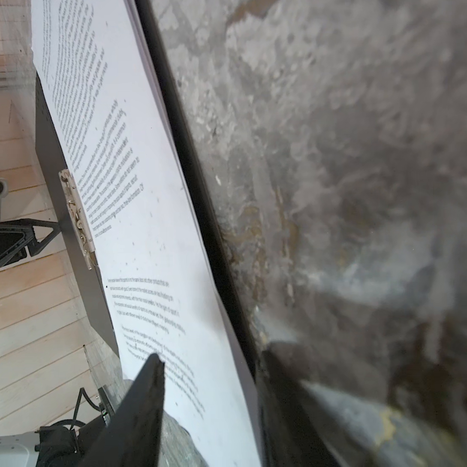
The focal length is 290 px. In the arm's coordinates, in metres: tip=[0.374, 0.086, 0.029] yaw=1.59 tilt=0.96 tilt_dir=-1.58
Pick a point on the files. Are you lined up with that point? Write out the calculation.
Files: at (128, 175)
Where the gripper would land, going straight down: (239, 346)
Gap right in the image ≈ -0.082 m
Gap up in the image ≈ 0.037 m
Image right, in the arm's axes = (cos(yaw), sin(yaw)) = (cos(1.59), sin(1.59)) = (-0.019, 1.000)
Image up, in the arm's axes = (-sin(yaw), cos(yaw)) = (-1.000, -0.019)
Move = gap right × image right + gap up × image up = -0.082 × (-0.019, 1.000) + 0.037 × (-1.000, -0.019) = (-0.035, -0.083) m
Target = tip + move = (0.374, 0.086) + (-0.035, -0.083) = (0.339, 0.003) m
Distance to move = √((-0.035)² + (-0.083)²) = 0.090 m
Lined up (within 0.02 m)? 0.090 ≥ 0.02, so no
